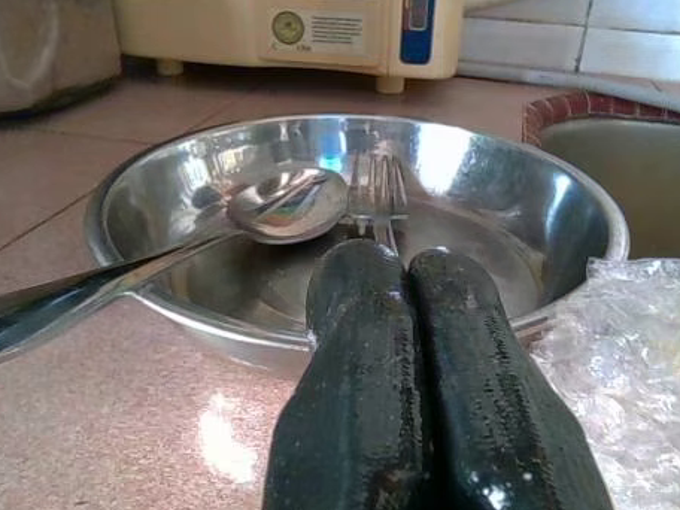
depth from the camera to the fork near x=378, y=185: 0.24 m
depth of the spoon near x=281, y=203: 0.22 m
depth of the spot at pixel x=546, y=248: 0.21 m
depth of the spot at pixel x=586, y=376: 0.12 m
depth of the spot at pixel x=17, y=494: 0.13 m
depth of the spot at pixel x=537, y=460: 0.06 m
